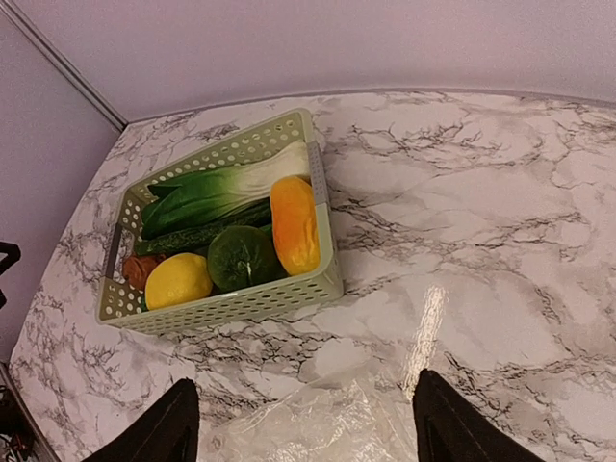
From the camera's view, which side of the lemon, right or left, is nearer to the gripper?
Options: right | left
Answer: right
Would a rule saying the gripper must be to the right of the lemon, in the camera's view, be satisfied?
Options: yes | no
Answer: yes
